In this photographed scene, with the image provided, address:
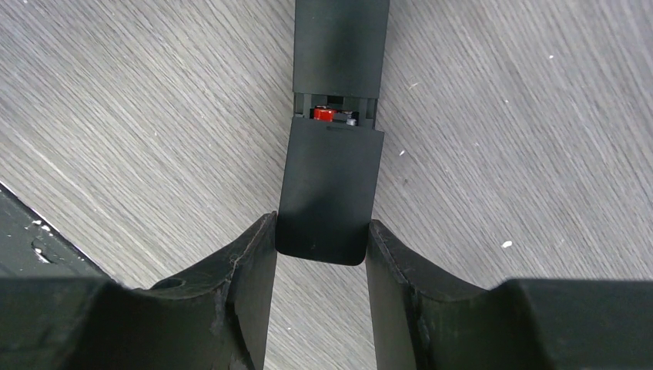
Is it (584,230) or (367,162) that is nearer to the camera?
(367,162)

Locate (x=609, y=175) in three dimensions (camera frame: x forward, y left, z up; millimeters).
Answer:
(169, -144, 6)

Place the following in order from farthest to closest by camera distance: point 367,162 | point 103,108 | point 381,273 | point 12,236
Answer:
point 12,236 → point 103,108 → point 367,162 → point 381,273

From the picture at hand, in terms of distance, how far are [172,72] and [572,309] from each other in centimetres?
16.6

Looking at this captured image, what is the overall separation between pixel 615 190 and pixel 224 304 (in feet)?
0.660

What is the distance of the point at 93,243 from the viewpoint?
0.182m

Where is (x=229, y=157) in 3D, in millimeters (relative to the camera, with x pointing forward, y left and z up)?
(166, 49, 14)

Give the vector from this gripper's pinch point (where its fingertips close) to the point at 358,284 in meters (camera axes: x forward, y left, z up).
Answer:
(0.042, -0.020, -0.040)

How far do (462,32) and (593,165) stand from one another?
0.097 metres

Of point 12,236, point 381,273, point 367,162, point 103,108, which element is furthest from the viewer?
point 12,236

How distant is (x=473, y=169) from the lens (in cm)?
16.8

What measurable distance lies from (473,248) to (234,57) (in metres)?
0.158

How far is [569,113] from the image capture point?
0.520 feet

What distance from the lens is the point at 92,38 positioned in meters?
0.147

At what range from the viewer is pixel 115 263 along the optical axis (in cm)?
18.6

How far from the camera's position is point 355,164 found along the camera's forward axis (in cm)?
13.3

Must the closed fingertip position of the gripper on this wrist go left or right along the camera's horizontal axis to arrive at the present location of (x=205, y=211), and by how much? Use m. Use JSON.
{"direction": "left", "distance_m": 0.062}

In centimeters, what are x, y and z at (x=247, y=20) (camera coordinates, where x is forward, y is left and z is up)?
(14.5, 3.5, 7.2)

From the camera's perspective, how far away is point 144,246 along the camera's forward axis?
7.20 inches

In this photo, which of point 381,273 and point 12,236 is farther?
point 12,236

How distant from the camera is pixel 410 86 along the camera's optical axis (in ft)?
0.506

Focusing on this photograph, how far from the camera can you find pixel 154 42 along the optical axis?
0.147 meters

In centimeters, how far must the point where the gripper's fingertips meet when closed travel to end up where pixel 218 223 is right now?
6.3

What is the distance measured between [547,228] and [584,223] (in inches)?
0.78

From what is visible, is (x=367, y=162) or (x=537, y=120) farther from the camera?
(x=537, y=120)

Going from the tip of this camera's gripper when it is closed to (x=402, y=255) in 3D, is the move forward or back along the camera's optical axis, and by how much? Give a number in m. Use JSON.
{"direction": "back", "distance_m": 0.052}

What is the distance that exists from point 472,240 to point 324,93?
0.114 m
